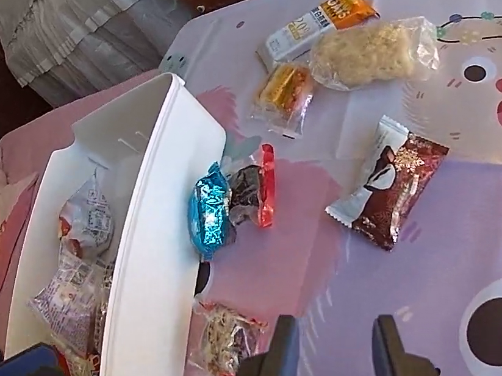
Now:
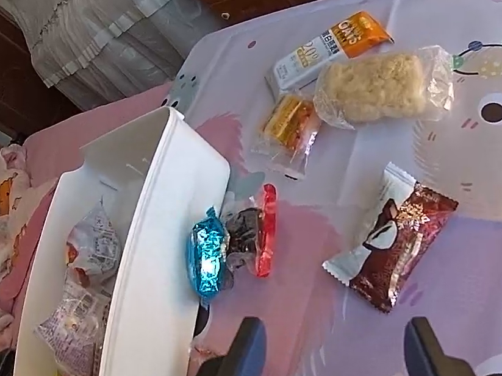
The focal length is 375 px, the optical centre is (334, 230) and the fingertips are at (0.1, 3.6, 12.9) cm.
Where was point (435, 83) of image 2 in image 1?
[423, 46]
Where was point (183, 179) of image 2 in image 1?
[184, 143]
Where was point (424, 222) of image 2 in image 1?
[419, 164]
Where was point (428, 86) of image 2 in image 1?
[416, 49]
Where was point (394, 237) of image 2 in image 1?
[393, 178]
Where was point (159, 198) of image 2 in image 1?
[161, 160]
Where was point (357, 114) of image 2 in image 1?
[351, 76]
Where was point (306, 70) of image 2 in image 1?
[298, 43]
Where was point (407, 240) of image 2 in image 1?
[405, 181]
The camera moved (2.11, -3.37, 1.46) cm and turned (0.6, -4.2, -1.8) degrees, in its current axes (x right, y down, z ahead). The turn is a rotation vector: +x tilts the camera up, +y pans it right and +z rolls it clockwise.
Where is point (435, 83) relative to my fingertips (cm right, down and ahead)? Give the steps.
Same point in image 1: (423, 46)
Lens distortion: too large to triangulate
Depth ≈ 23.7 cm
Right of the camera ≈ 6.9 cm
Down from the camera ≈ -10.1 cm
From the fingertips = (right, down, depth) - fingertips = (6.9, -10.1, 23.7) - (0.1, 3.6, 12.9) = (6.8, -13.7, 10.8) cm
If I closed now, would that point be between the fingertips? no
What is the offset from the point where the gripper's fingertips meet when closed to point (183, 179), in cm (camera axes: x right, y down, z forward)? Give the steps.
Same point in image 1: (184, 143)
Lens distortion: too large to triangulate
Depth ≈ 27.9 cm
Right of the camera ≈ -12.0 cm
Down from the camera ≈ -4.1 cm
From the fingertips = (right, down, depth) - fingertips = (-12.0, -4.1, 27.9) - (0.1, 3.6, 12.9) = (-12.1, -7.7, 15.0) cm
If I closed now, would that point be between the fingertips? no
